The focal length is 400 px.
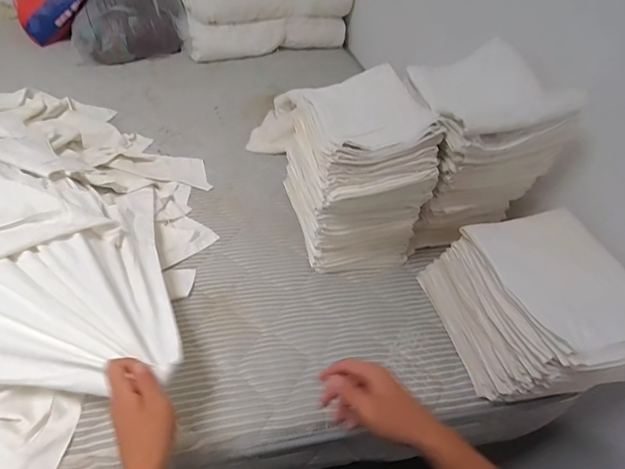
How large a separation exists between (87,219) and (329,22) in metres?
1.20

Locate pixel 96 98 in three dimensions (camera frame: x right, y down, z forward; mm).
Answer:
(-703, -441, 1252)

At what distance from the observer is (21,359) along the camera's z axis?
0.52 meters

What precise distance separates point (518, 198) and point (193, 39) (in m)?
1.20

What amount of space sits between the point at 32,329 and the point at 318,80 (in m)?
1.19

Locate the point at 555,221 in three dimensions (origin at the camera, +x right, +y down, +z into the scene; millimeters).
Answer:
(438, -22, 756)

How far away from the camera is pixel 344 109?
737 mm

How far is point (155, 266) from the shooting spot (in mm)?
699

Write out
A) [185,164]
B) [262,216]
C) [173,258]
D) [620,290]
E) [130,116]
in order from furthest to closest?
1. [130,116]
2. [185,164]
3. [262,216]
4. [173,258]
5. [620,290]

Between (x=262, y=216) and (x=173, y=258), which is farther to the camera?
(x=262, y=216)

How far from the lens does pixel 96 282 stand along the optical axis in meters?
0.59

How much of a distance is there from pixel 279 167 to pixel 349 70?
2.208ft

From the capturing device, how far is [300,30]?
1483 millimetres

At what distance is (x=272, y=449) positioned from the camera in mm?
570

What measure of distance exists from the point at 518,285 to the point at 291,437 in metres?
0.44

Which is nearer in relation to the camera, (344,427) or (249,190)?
(344,427)

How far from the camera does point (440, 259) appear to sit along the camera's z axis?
0.81 metres

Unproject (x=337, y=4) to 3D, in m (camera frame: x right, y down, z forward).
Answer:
(0.093, -0.877, 1.544)

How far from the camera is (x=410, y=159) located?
2.298 feet

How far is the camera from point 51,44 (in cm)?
140.3

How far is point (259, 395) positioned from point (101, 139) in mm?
815

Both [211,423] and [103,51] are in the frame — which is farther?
[103,51]

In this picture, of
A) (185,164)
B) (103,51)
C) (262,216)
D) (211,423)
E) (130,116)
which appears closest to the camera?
(211,423)
